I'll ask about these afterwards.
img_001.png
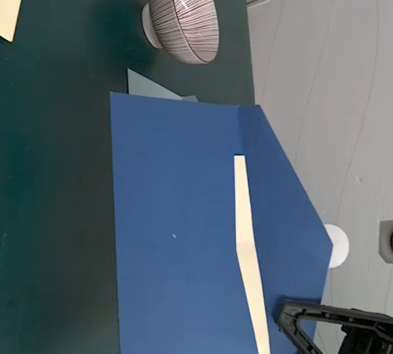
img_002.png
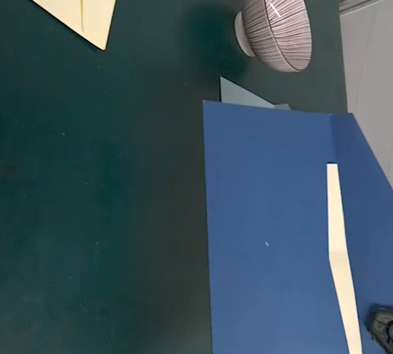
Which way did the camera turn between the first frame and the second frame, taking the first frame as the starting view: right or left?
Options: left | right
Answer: left
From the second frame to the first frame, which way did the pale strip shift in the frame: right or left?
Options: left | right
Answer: left
